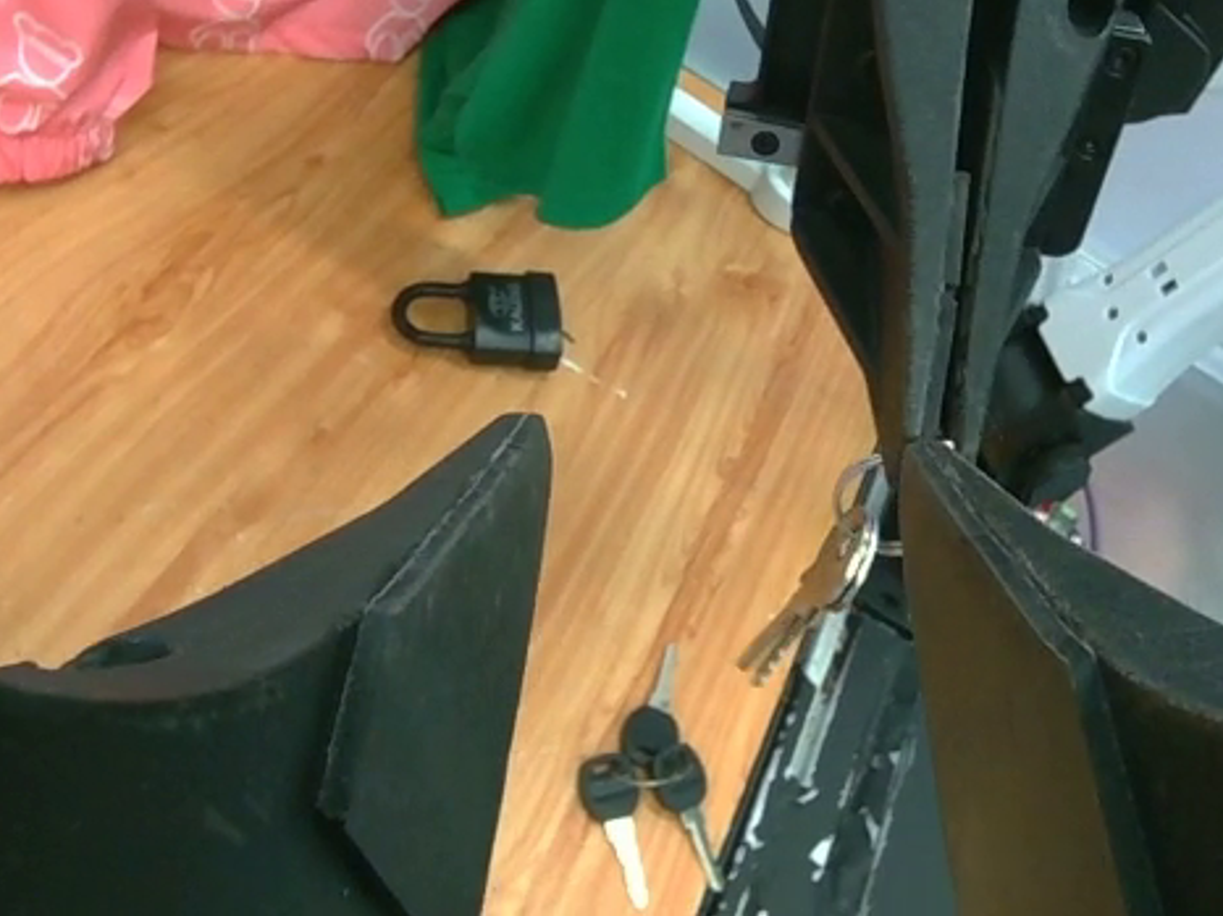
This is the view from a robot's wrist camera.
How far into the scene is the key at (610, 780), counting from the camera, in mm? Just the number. 501
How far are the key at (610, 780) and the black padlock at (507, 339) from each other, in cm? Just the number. 22.7
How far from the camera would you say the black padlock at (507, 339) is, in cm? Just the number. 60.3
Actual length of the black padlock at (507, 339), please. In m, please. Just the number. 0.087
